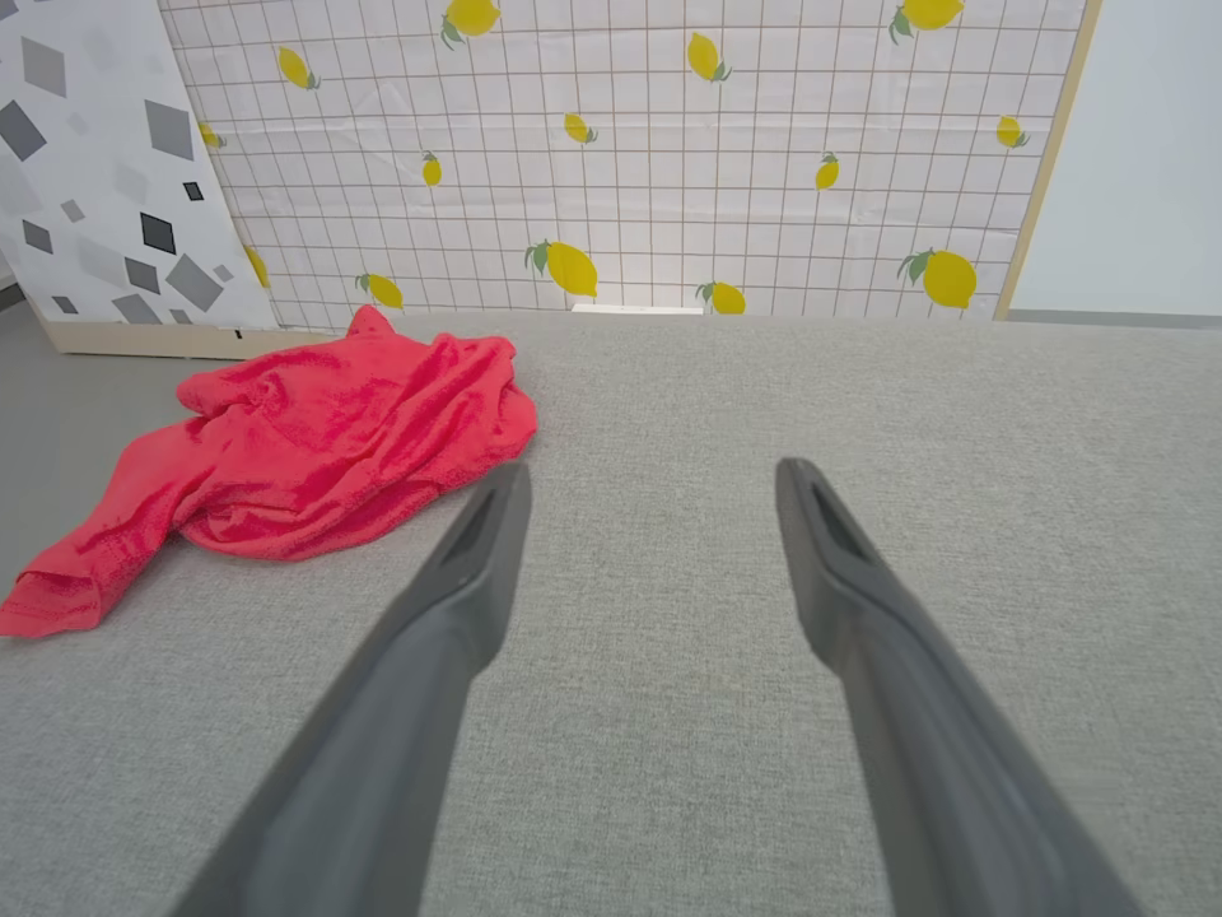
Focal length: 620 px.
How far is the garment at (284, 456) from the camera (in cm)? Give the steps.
Actual size: about 25.0 cm
Endpoints: (35, 556), (513, 365)
Apparent size = sqrt((513 - 35)^2 + (556 - 365)^2) = 515 px
Distance = focal length * actual size / apparent size = 620 * 25.0 / 515 = 30.1 cm
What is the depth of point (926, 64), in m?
0.774
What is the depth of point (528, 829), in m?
0.201
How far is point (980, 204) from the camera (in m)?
0.860
